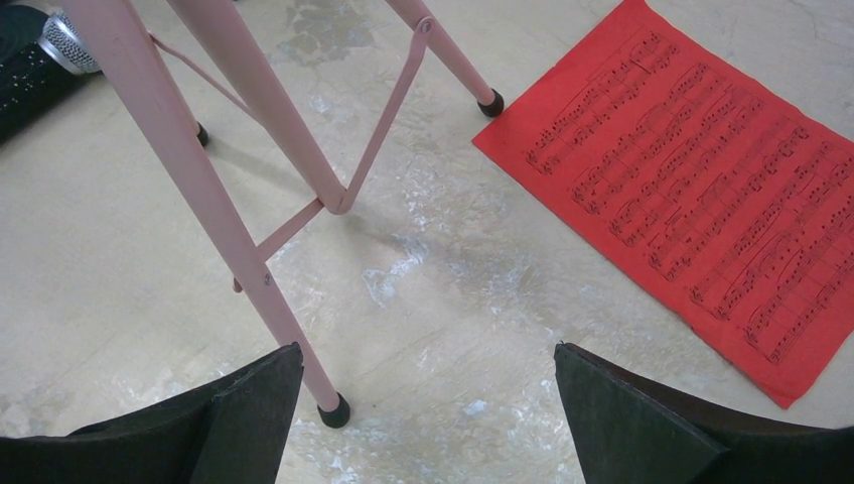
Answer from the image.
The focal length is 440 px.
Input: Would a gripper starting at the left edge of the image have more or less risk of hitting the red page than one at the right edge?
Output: Less.
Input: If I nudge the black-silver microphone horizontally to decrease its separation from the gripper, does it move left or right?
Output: Right.
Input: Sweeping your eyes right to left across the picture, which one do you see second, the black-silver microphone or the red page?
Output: The black-silver microphone.
